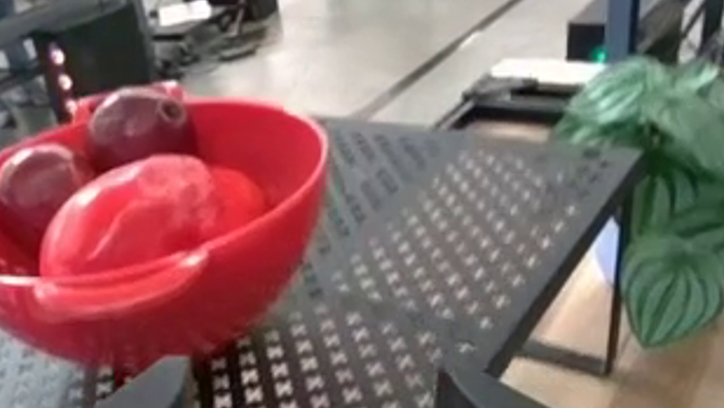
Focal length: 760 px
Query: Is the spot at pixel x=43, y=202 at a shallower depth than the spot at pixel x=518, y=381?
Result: yes
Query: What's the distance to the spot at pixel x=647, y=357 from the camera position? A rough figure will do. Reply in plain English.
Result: The spot at pixel x=647, y=357 appears at a camera distance of 19 inches.
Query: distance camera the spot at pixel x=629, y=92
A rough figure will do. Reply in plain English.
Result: The spot at pixel x=629, y=92 sits 19 inches from the camera.
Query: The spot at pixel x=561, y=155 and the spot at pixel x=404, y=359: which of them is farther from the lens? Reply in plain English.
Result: Ranking the spot at pixel x=561, y=155 and the spot at pixel x=404, y=359 by depth, the farther comes out as the spot at pixel x=561, y=155.
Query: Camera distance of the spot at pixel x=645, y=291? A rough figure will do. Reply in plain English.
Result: As far as I can tell, the spot at pixel x=645, y=291 is 17 inches from the camera.
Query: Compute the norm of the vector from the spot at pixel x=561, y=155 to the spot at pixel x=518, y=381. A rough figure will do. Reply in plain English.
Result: Measured in 3D, the distance from the spot at pixel x=561, y=155 to the spot at pixel x=518, y=381 is 6 inches.
